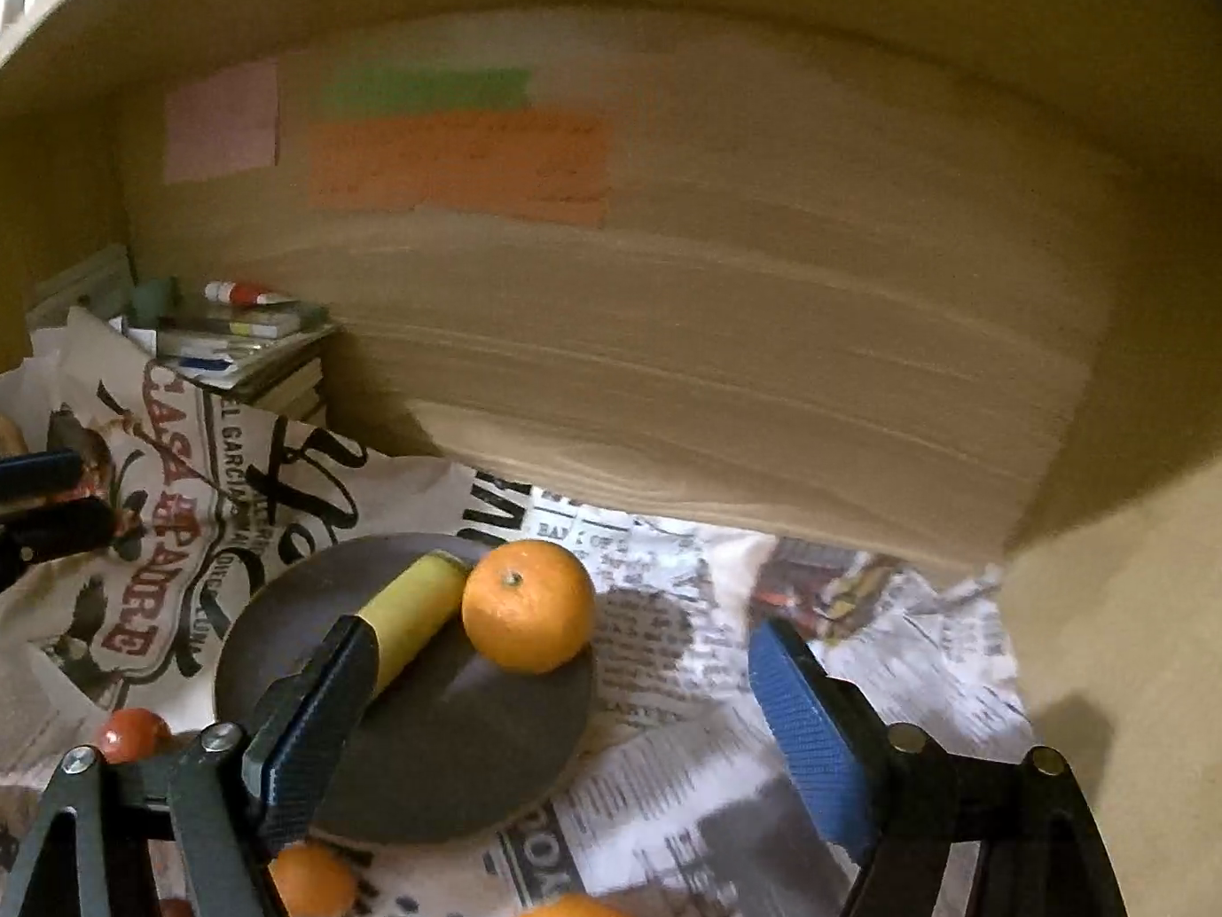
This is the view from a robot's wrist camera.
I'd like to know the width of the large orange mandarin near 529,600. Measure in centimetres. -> approximately 6.3 cm
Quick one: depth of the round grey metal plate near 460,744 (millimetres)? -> approximately 234 mm
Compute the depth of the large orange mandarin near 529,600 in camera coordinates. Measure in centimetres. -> approximately 24.6 cm
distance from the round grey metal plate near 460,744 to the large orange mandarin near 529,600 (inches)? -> approximately 3.0 in
